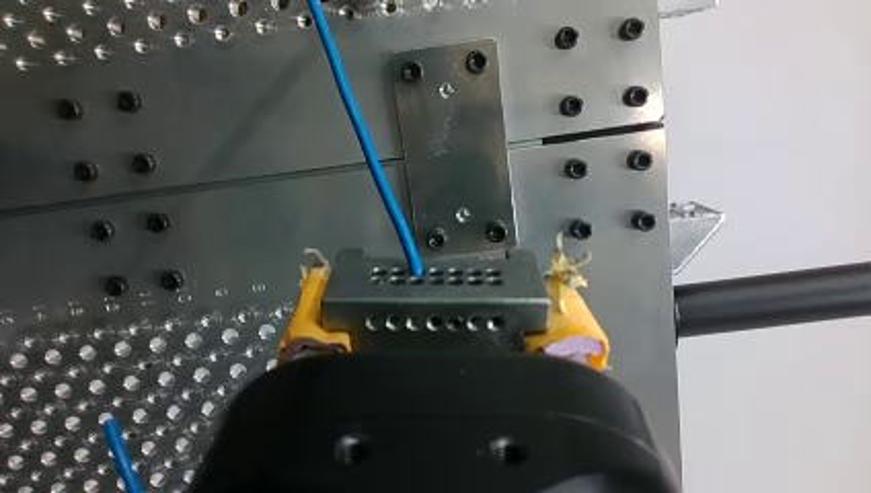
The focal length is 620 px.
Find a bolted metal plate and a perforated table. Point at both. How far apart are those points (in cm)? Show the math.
Bolted metal plate: at (452, 142), depth ≈ 30.0 cm
Perforated table: at (155, 62), depth ≈ 30.0 cm
Difference across the image ≈ 14.9 cm
Depth difference = 30.0 − 30.0 = 0.0 cm
Distance = √(difference across the image² + depth difference²) = √(14.9² + 0.0²) = 14.9 cm
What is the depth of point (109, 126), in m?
0.308
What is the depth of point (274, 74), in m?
0.300
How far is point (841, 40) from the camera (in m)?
0.329
